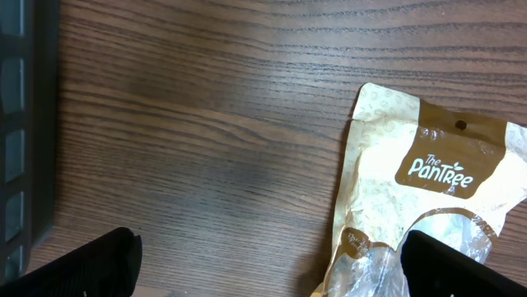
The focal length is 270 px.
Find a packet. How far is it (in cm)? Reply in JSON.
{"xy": [434, 169], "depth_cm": 19.2}
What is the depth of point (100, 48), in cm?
17.3
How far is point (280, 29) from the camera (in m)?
0.17
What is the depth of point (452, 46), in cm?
18.2
